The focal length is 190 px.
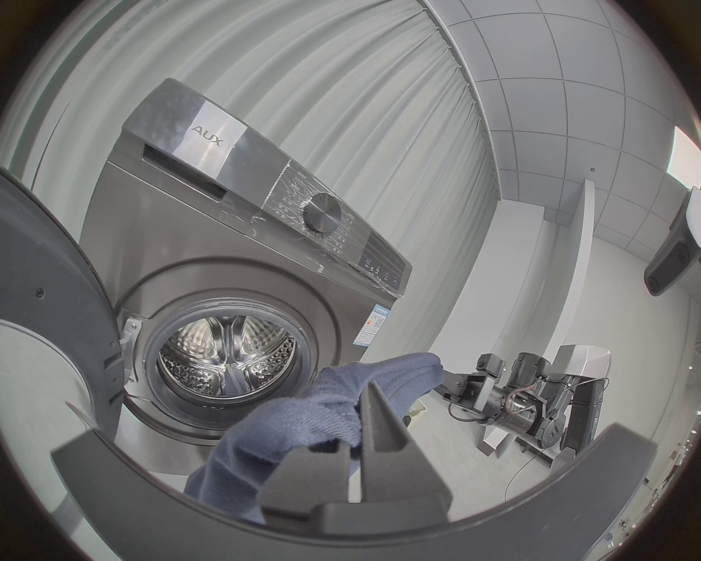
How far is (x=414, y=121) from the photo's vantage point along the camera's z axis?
977 mm

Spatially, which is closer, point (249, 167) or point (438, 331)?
point (249, 167)

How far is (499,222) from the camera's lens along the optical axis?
2.257m

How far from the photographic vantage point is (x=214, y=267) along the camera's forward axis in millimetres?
225

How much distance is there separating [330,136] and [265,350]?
3.108ft

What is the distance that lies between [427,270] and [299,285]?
4.936 ft

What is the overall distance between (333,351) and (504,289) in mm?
2559

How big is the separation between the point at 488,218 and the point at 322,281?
289.4 cm

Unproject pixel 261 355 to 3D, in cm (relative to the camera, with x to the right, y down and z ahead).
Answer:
(-31.7, 27.2, 61.3)

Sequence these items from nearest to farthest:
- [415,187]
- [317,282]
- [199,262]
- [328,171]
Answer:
[199,262], [317,282], [328,171], [415,187]

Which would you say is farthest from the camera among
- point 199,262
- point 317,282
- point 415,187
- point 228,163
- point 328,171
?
point 415,187

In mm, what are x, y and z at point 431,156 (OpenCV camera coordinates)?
(592, -896, 1165)

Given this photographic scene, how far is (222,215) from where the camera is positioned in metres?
0.201

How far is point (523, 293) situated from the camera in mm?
1874

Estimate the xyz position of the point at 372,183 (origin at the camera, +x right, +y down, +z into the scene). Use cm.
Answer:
(12.6, -52.9, 97.2)

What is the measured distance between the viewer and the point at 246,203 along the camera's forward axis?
0.209m

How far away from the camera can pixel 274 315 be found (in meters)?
0.295

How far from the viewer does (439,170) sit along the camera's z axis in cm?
126.2

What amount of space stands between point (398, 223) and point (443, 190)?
0.601m

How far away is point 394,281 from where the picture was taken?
0.428m

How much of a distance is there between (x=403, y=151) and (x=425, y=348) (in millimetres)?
2163

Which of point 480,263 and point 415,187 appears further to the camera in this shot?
point 480,263

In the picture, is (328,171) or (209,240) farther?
(328,171)
